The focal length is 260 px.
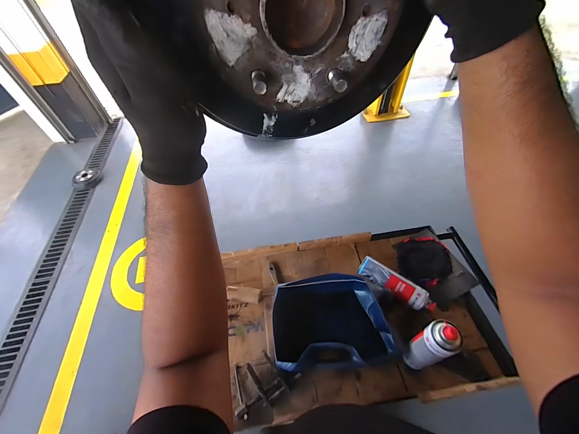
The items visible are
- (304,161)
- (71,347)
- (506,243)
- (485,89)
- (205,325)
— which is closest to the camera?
(485,89)

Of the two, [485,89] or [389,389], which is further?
[389,389]

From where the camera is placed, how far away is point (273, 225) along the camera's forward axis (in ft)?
6.83

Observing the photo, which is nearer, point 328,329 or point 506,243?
point 506,243

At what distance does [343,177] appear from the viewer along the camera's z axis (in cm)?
232.5

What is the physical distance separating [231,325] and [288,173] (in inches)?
74.05

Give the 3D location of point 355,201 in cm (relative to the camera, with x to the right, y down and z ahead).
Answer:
(57.6, -13.5, 223.9)

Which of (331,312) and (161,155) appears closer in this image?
(161,155)

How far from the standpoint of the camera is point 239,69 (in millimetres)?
212

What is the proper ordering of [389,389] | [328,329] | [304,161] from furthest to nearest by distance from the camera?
[304,161], [328,329], [389,389]

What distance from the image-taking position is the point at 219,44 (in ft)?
0.64

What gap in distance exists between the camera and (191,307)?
10.56 inches

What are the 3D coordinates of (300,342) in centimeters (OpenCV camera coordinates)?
(3.5, 38.0, 77.6)

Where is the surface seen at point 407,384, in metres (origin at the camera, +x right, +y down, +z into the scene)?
(0.305, 0.432, 0.660)

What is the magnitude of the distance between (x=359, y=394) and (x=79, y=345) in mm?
1765

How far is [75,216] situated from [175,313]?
8.813 feet

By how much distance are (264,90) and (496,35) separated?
0.17 m

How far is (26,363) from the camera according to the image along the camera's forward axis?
1.53 meters

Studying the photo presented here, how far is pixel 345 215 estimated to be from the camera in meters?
2.10

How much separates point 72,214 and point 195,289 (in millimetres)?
2720

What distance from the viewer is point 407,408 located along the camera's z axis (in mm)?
565

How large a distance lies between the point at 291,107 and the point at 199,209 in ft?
0.44

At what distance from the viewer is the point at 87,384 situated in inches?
58.96
